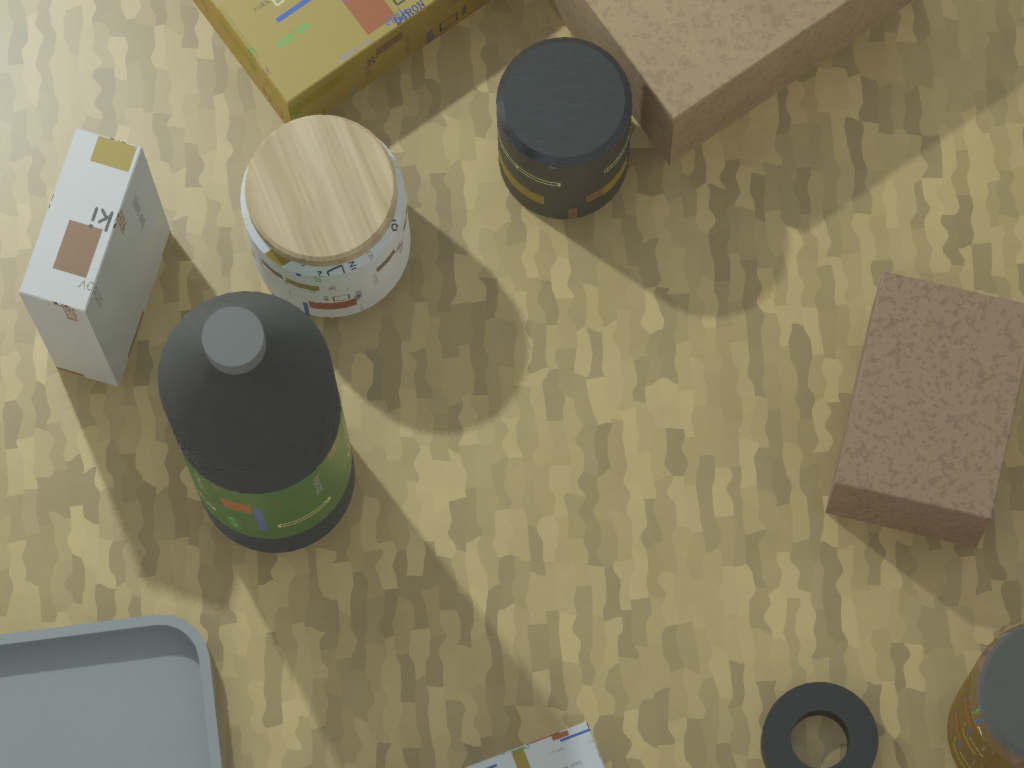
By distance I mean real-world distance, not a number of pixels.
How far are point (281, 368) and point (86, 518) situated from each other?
302mm

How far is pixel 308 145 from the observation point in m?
2.13

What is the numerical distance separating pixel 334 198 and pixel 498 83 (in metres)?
0.17

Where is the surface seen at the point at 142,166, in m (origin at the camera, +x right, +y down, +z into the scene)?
(-0.196, -0.116, 2.090)

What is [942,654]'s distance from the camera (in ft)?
7.12

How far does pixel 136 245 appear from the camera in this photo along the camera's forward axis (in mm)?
2139

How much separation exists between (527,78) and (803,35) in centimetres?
15.9

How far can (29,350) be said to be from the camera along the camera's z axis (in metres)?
2.22

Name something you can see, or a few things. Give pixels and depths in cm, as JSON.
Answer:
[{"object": "can", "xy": [563, 127], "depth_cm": 213.0}, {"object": "bottle", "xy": [258, 420], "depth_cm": 194.1}]

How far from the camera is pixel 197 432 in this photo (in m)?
1.96

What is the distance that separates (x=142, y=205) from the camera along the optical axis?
2.12 meters

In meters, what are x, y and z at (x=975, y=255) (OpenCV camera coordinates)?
(0.262, -0.073, 2.225)

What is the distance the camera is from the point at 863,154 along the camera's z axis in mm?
2240

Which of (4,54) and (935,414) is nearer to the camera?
(935,414)

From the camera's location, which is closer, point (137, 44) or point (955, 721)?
point (955, 721)

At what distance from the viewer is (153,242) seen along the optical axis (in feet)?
7.17

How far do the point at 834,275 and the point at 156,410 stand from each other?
0.39 m
